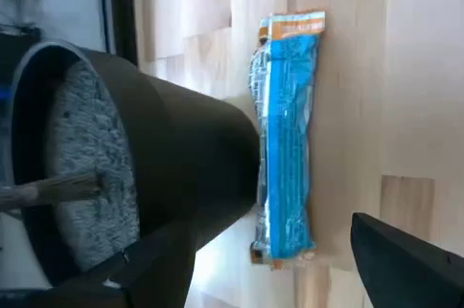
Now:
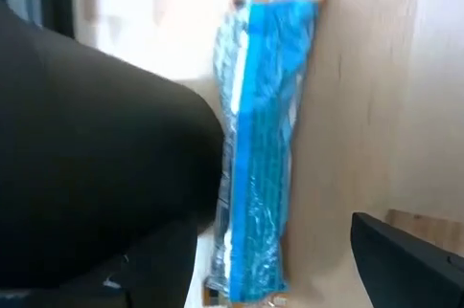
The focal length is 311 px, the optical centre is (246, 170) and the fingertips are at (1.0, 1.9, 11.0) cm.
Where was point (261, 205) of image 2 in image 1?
[289, 179]
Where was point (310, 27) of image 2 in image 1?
[313, 52]
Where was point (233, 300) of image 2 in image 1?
[274, 256]
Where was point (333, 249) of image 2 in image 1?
[345, 211]
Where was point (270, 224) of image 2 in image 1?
[297, 193]
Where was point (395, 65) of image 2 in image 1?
[375, 73]
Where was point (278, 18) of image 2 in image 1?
[290, 49]
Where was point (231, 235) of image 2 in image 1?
[269, 204]
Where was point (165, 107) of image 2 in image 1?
[218, 116]
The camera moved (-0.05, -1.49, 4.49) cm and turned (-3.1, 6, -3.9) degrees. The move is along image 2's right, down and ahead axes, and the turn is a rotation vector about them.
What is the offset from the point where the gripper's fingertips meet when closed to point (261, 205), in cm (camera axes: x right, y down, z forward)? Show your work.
In image 1: (289, 179)
Lens distortion: small
With the camera's turn undone = (289, 179) rotated by (3.1, -6, 3.9) degrees = (256, 164)
Disparity in y = 164 - 205 = -41 px
Pixels from centre = 164 - 170 = -6 px
Depth = (focal length · move down - pixels from centre · move ahead) / disparity = (311 · (-1.49) - (-6) · 4.49) / (-41) = (-463.39 - (-26.94)) / (-41) = -436.45 / (-41) = 10.6 cm
Right of the camera = (x - centre x) · depth / focal length = (261 - 246) · 10.6 / 311 = 0.5 cm
Down from the camera = (y - centre y) · depth / focal length = (205 - 170) · 10.6 / 311 = 1.2 cm
Offset = (right, down, depth) - fingertips = (0.5, 1.2, 10.6) - (1.0, 1.9, 11.0) = (-0.5, -0.7, -0.4) cm
Would the fingertips close on that exact spot? yes
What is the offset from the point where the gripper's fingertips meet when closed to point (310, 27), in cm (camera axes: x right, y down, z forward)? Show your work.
In image 1: (313, 52)
Lens distortion: small
With the camera's turn undone = (313, 52) rotated by (3.1, -6, 3.9) degrees = (289, 39)
Disparity in x = 289 - 310 = -21 px
Pixels from centre = 289 - 246 = 43 px
Depth = (focal length · move right - pixels from centre · move ahead) / disparity = (311 · (-0.05) - 43 · 4.49) / (-21) = (-15.55 - 193.07) / (-21) = -208.62 / (-21) = 9.9 cm
Right of the camera = (x - centre x) · depth / focal length = (310 - 246) · 9.9 / 311 = 2.0 cm
Down from the camera = (y - centre y) · depth / focal length = (27 - 170) · 9.9 / 311 = -4.6 cm
Offset = (right, down, depth) - fingertips = (2.0, -4.6, 9.9) - (1.0, 1.9, 11.0) = (1.0, -6.5, -1.1) cm
Would the fingertips close on that exact spot? no
